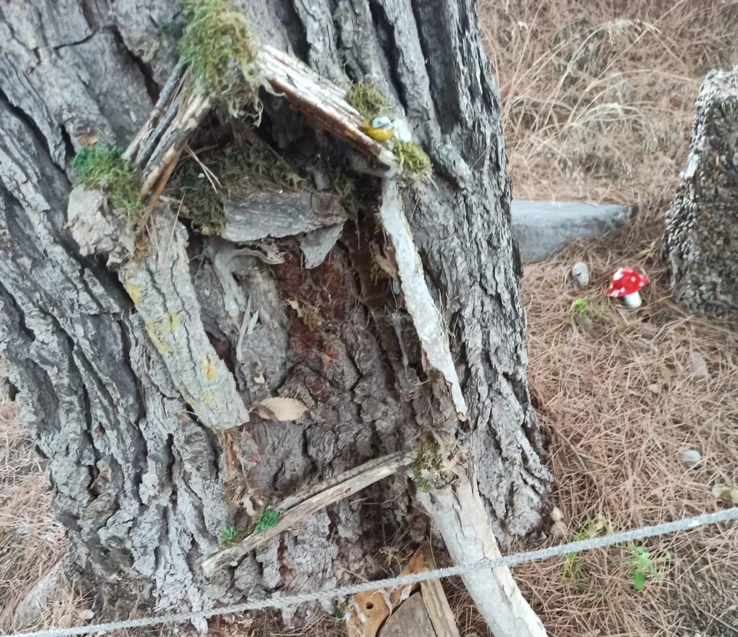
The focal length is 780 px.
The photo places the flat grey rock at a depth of one hundred forty-one centimetres.
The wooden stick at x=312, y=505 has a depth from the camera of eighty-one centimetres.
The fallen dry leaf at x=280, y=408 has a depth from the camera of seventy-eight centimetres.
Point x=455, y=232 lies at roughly seventy-seven centimetres from the camera.
